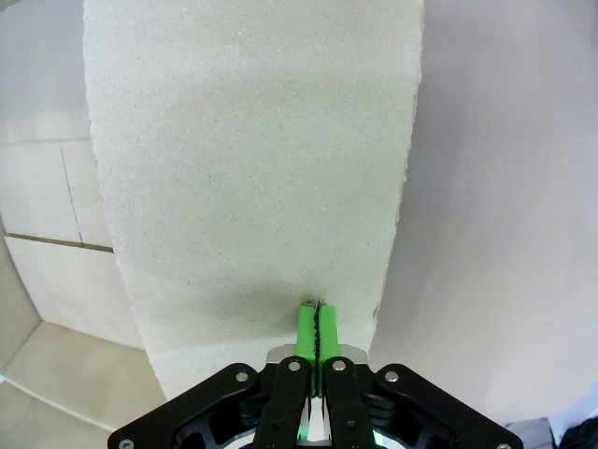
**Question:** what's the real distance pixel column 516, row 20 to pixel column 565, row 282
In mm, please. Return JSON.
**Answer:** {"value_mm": 212}

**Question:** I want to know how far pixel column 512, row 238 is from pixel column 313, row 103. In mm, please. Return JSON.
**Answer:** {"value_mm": 194}

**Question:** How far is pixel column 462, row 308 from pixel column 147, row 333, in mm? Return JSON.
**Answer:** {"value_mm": 226}

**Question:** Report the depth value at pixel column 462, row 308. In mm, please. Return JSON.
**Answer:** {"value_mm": 245}

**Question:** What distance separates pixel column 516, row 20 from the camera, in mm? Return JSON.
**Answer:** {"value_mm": 143}

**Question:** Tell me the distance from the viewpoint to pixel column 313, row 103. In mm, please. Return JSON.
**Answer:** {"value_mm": 95}

